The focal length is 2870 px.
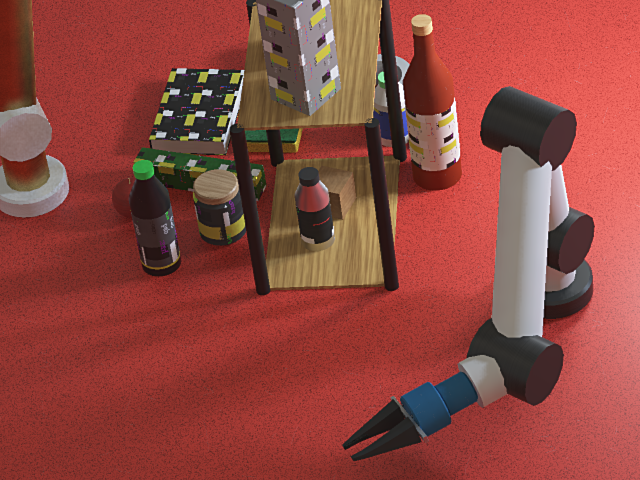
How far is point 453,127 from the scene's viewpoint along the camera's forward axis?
170.71 inches

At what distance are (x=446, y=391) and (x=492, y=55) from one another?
898mm

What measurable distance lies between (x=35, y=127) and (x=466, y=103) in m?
0.692

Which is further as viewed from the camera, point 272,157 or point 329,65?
point 272,157

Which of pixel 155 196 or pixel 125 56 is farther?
pixel 125 56

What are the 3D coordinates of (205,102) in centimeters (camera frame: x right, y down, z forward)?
(-18.2, -21.9, 456.9)

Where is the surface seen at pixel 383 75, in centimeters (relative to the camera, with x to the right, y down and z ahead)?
(9.8, -25.4, 442.8)

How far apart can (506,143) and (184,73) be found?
848mm

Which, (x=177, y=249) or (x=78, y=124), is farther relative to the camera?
(x=78, y=124)

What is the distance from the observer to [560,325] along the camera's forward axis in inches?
163.43

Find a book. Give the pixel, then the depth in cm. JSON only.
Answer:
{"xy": [197, 111], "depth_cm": 455.5}

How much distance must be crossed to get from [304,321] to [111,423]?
33.0 cm

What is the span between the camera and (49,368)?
165.27 inches

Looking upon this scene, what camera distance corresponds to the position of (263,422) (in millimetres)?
4070

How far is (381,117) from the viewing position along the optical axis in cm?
445.0

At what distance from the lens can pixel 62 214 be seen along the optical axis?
4449 mm

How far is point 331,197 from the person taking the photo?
14.240 feet

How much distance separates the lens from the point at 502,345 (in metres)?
3.891
